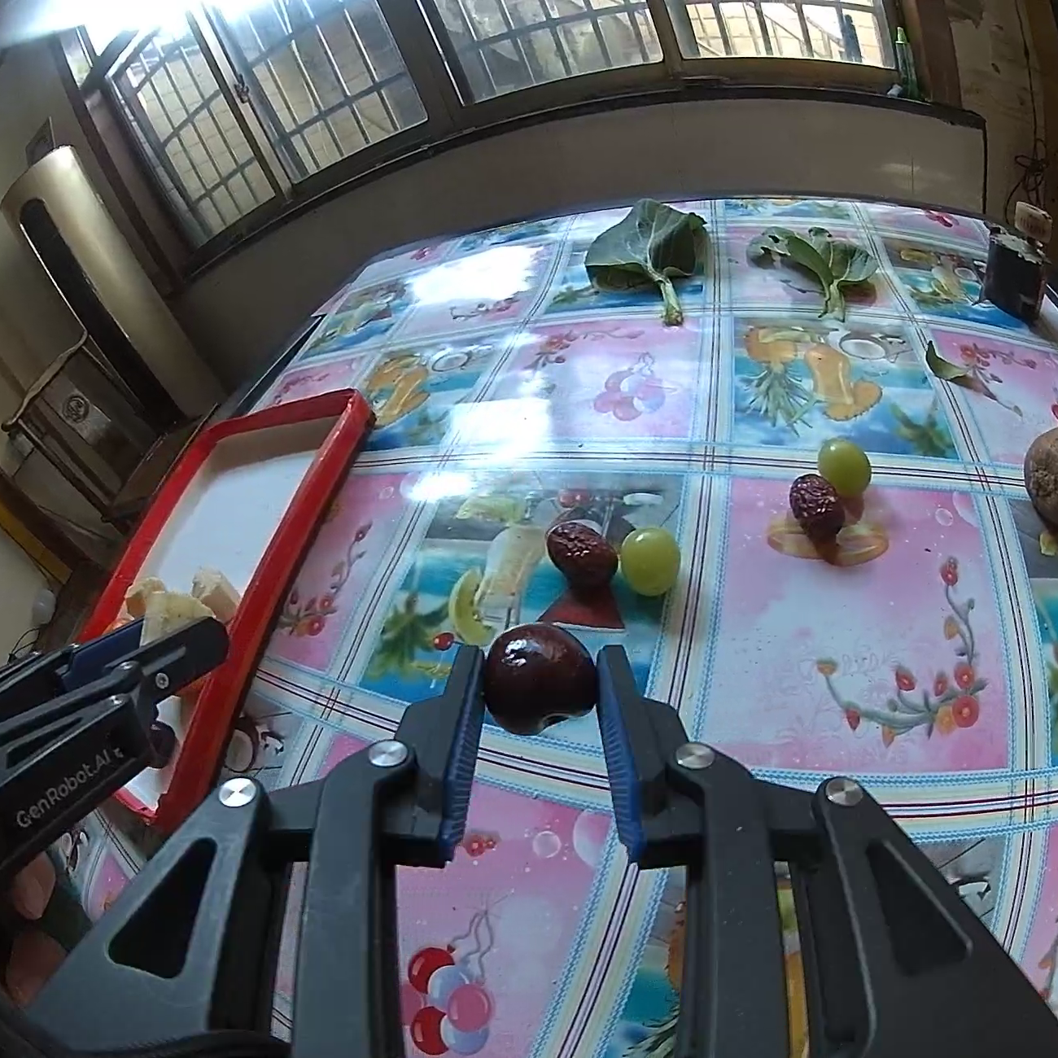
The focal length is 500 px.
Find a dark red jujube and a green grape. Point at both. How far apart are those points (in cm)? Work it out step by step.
Dark red jujube: pixel (583, 555), depth ≈ 19.3 cm
Green grape: pixel (650, 561), depth ≈ 18.2 cm
Difference in the image plane ≈ 2.4 cm
Depth difference = 19.3 − 18.2 = 1.1 cm
Distance = √(difference in the image plane² + depth difference²) = √(2.4² + 1.1²) = 2.6 cm
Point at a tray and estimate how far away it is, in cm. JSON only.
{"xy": [282, 536], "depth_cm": 24.3}
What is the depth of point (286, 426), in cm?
35.4
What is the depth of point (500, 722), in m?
0.11
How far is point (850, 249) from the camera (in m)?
0.30
